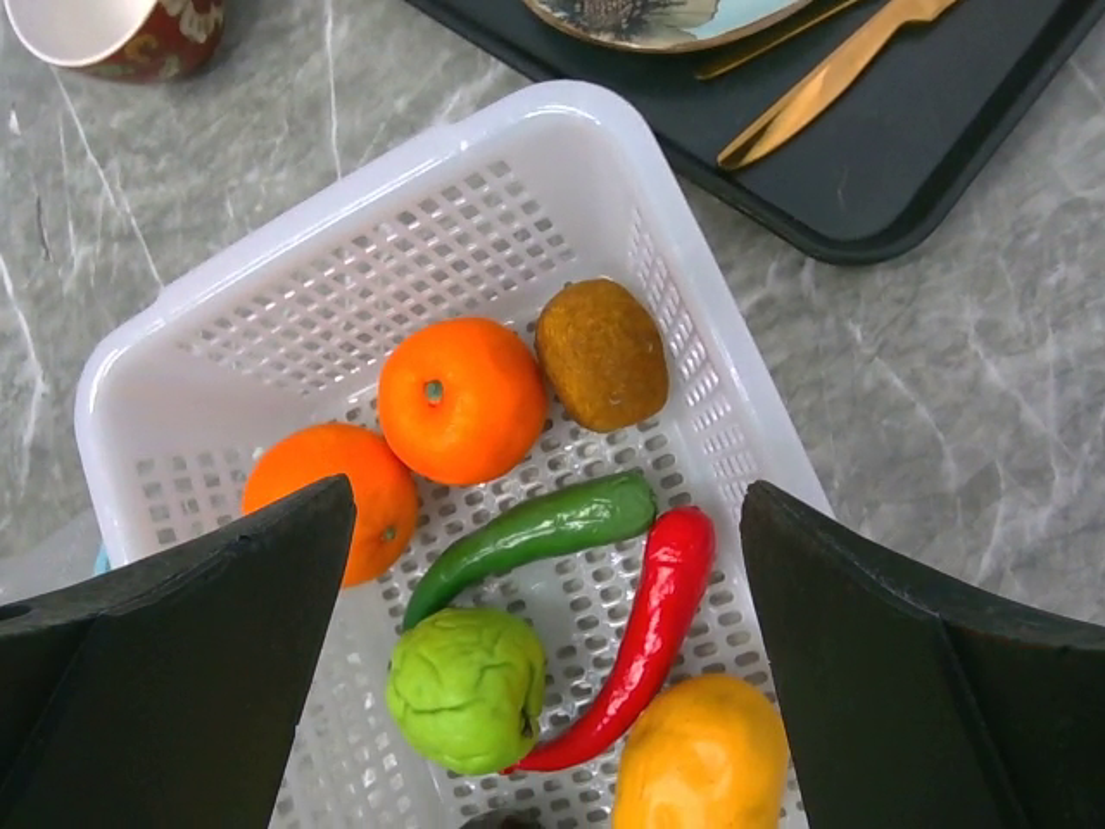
A grasp on the green fruit at <467, 677> requires a jaw opening of about 2.6 inches.
The camera is separated from the basket at <546, 190> by 10.5 inches.
As the crow flies, the green fruit at <467, 677> to the basket at <546, 190> is 7.7 inches.
Relative to the camera, the green fruit at <467, 677> sits at a depth of 10.7 inches.
